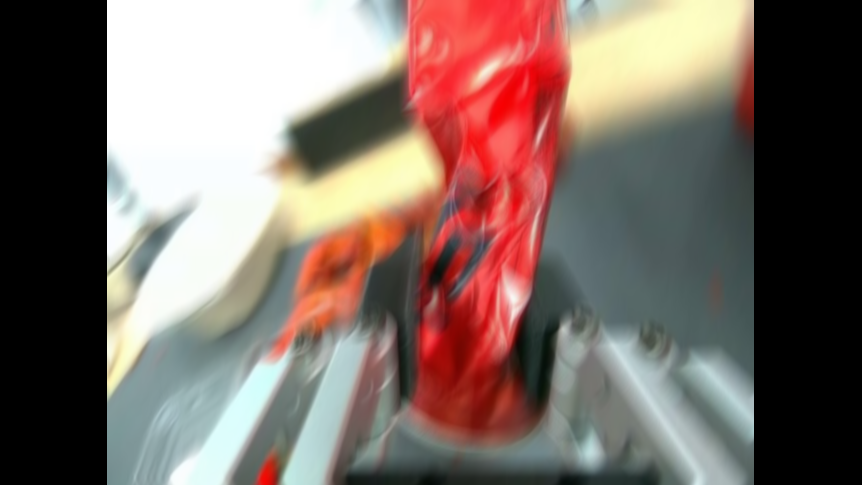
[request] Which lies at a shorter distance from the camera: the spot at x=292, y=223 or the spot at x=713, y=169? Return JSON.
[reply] {"answer": "spot at x=713, y=169"}
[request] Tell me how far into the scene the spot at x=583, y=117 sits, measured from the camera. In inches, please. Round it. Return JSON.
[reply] {"answer_in": 12}
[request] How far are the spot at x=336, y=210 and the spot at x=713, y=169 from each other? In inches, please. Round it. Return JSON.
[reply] {"answer_in": 14}
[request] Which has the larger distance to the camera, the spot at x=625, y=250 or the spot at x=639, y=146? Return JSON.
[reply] {"answer": "spot at x=639, y=146"}
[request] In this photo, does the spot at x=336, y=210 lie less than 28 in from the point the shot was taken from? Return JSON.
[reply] {"answer": true}
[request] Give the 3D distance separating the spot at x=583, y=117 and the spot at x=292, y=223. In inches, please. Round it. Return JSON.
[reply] {"answer_in": 14}
